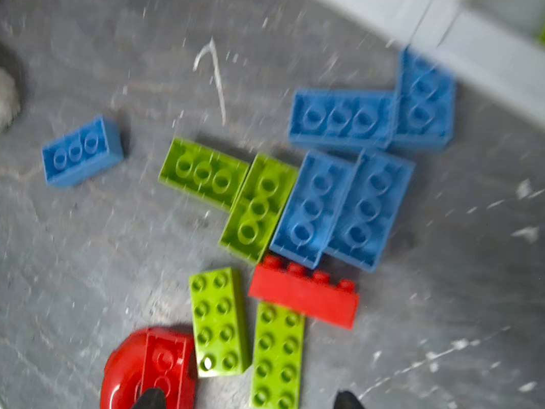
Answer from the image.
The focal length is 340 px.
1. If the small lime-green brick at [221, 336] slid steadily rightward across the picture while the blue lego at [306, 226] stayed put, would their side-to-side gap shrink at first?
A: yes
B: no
A
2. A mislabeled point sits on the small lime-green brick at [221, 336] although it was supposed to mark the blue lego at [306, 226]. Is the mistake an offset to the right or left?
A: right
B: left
B
